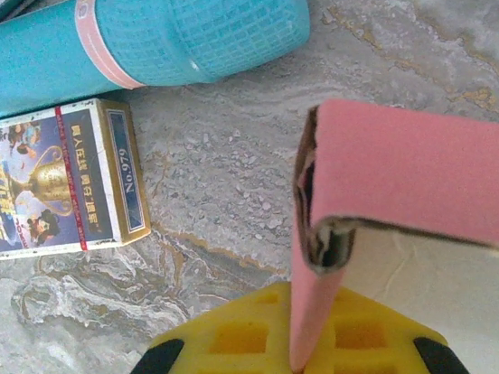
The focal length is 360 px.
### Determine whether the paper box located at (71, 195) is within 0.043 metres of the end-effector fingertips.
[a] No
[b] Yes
a

